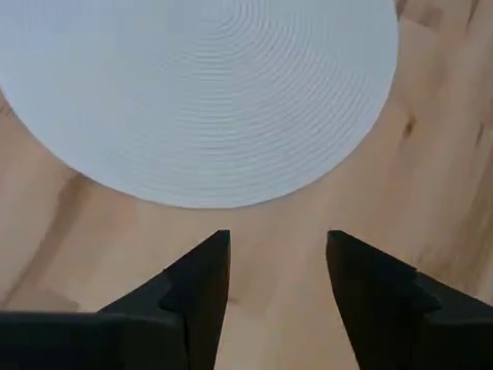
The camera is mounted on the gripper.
Prompt: What's the offset between my fingertips and the white plate at (187,93), per axis of my own frame? A rough figure will do.
Response: 6 centimetres left, 4 centimetres up and 20 centimetres forward, gripper frame.

